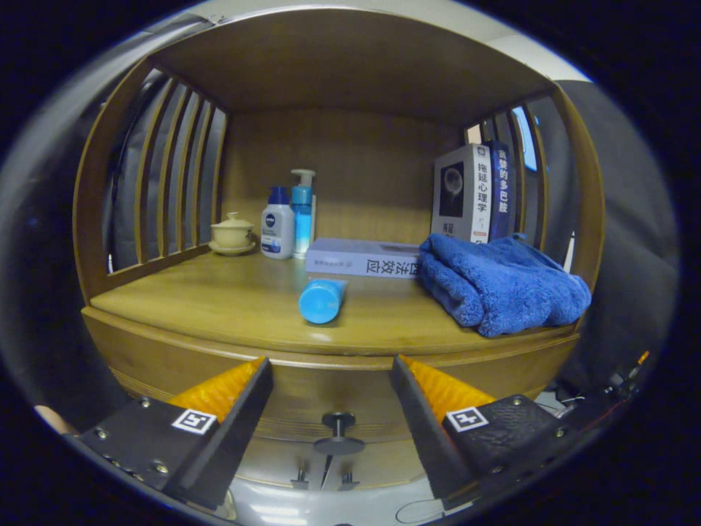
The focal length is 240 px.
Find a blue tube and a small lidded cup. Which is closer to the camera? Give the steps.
Blue tube: at (321, 300), depth: about 17.7 cm
Small lidded cup: at (232, 232), depth: about 38.3 cm
Compare the depths: 17.7 < 38.3
Closer to the camera: blue tube
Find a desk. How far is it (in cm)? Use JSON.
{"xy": [228, 306], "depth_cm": 20.3}
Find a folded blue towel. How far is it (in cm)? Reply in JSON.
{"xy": [502, 281], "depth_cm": 15.9}
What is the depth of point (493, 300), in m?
0.15
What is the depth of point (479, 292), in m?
0.17
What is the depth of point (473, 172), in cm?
28.7
